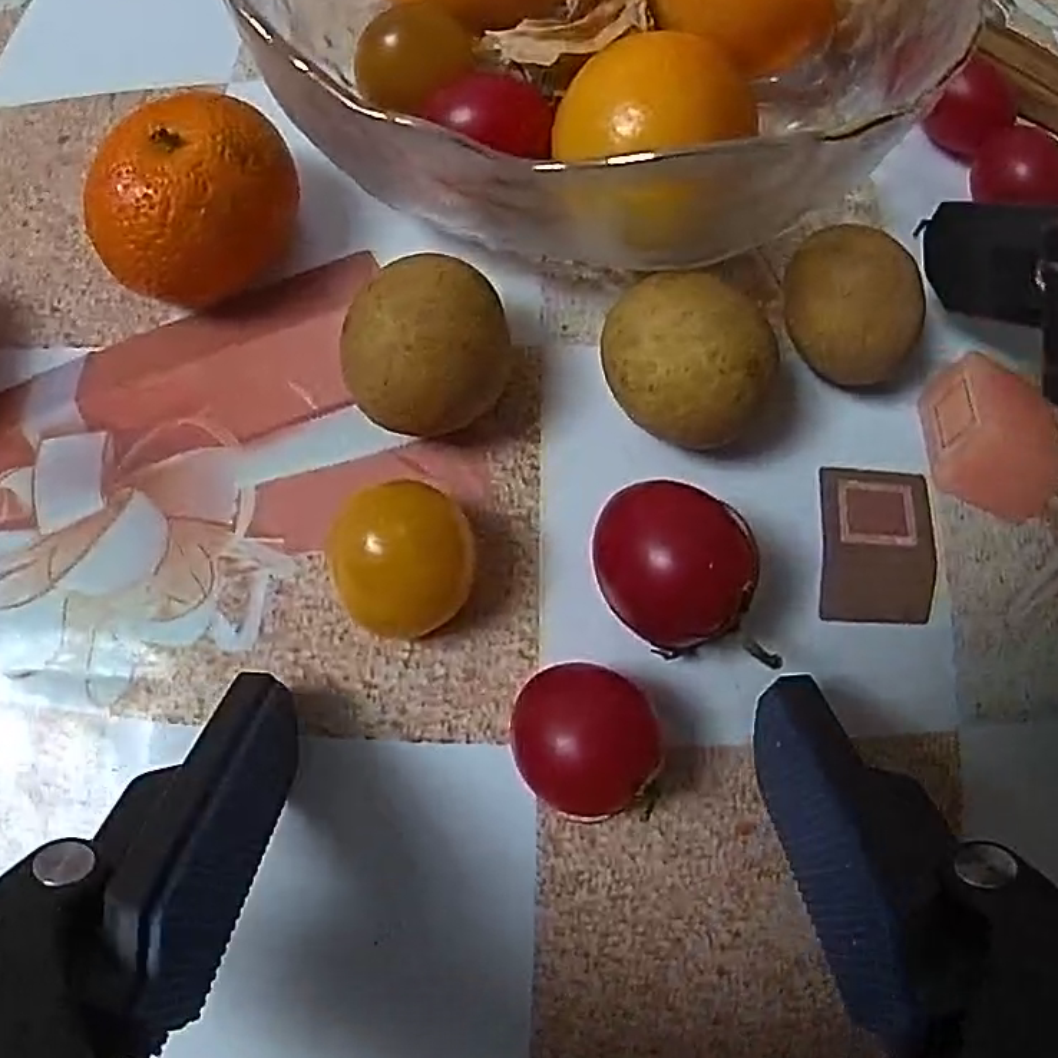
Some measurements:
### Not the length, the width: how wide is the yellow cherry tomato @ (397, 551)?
About 2.0 centimeters, judging by the image.

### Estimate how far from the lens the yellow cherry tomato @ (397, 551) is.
The depth is 11.4 centimeters.

